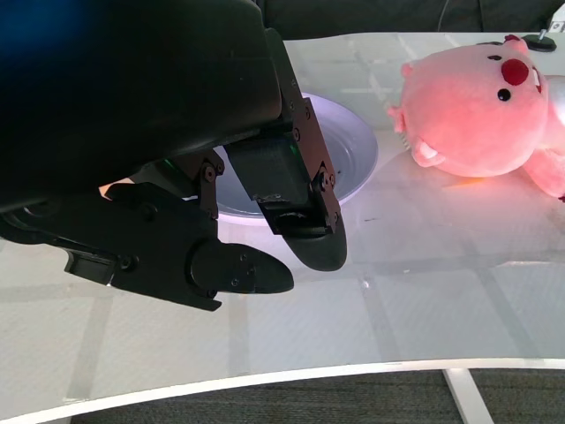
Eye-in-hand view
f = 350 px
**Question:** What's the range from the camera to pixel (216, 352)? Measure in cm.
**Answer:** around 20.7 centimetres

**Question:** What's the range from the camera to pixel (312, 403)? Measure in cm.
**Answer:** around 86.3 centimetres

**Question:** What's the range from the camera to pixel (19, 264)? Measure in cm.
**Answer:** around 24.3 centimetres

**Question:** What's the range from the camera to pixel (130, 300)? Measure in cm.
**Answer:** around 22.7 centimetres

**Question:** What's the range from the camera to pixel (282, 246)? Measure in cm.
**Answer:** around 26.4 centimetres

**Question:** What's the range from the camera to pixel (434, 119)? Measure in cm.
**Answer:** around 28.1 centimetres

